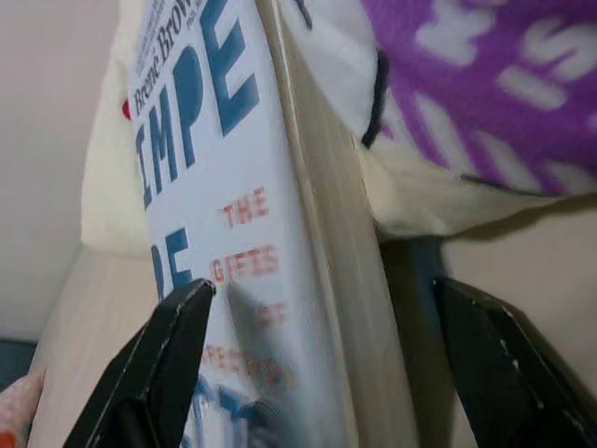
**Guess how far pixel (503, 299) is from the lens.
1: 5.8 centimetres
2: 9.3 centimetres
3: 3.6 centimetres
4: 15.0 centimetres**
2: 9.3 centimetres

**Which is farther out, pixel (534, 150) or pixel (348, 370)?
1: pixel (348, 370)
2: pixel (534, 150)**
1: pixel (348, 370)

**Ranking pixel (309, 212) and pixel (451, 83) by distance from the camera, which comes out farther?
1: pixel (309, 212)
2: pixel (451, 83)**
1: pixel (309, 212)

